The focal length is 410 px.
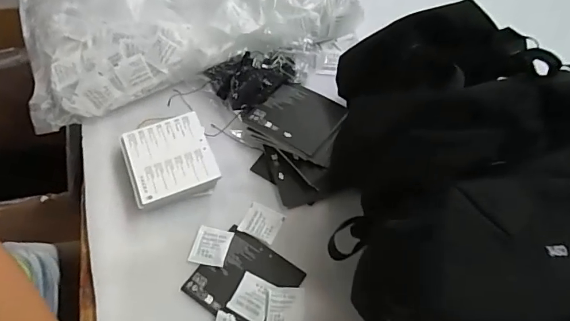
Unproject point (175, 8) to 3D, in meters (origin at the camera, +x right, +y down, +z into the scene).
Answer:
(-0.151, -0.209, 0.573)

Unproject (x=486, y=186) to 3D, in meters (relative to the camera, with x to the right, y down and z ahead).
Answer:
(0.133, 0.017, 0.273)

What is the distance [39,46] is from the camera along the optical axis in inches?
22.38

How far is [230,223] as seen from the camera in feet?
1.537

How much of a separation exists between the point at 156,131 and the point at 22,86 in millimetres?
753

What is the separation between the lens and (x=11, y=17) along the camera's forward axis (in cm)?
89.0

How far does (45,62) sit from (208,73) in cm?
21.3

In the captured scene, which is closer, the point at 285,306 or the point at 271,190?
the point at 285,306

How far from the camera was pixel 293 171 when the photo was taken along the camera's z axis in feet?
1.624

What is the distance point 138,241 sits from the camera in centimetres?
45.9

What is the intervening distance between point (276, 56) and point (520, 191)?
0.346m

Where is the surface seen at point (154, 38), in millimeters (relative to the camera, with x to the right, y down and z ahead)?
(-166, -156, 530)

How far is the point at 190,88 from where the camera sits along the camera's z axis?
0.568 m

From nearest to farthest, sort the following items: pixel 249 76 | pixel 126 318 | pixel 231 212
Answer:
pixel 126 318 < pixel 231 212 < pixel 249 76

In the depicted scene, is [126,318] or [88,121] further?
[88,121]

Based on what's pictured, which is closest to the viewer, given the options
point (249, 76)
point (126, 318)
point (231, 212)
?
point (126, 318)

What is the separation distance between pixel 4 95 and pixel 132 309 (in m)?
0.887

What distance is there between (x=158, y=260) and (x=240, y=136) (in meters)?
0.184

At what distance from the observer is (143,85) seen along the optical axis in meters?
0.531

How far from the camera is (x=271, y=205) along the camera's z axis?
48.3cm

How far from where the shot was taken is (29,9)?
23.72 inches

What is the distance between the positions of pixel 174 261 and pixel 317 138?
0.212m

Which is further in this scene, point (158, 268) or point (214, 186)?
point (214, 186)
